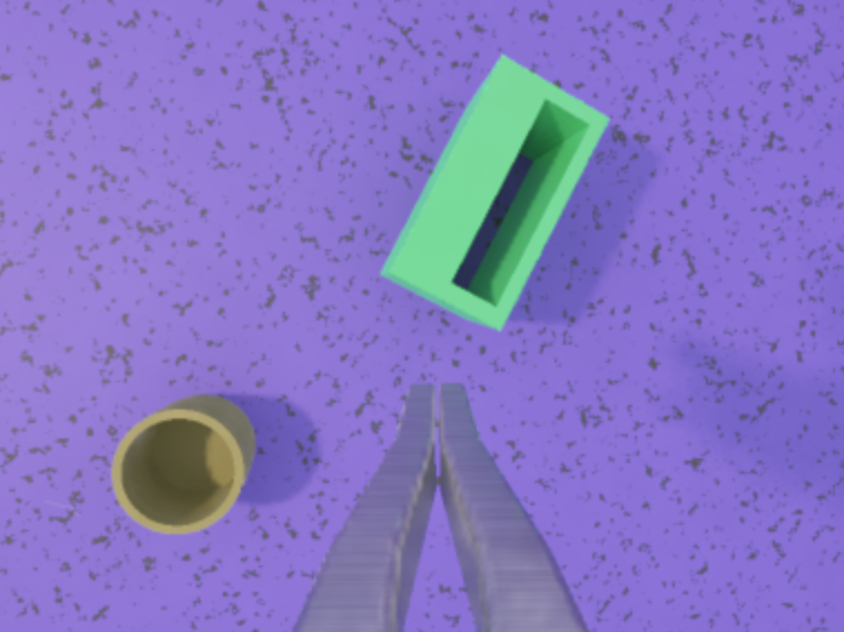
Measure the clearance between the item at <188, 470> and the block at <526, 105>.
Approximately 4.0 inches.

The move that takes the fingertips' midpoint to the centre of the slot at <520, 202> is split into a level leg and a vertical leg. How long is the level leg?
Approximately 3.2 inches.

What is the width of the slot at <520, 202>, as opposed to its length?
Approximately 0.9 inches.

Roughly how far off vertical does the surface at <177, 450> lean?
Approximately 90°.

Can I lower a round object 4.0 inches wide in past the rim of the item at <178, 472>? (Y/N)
N.

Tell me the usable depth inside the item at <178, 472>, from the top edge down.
Approximately 1.6 inches.

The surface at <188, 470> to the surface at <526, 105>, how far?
Approximately 9.6 inches.

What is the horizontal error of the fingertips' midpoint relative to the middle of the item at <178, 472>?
Approximately 4.4 inches.

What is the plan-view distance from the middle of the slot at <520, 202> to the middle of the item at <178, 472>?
Approximately 7.5 inches.

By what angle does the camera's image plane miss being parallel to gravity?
Approximately 82°.

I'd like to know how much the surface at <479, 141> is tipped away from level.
Approximately 0°.

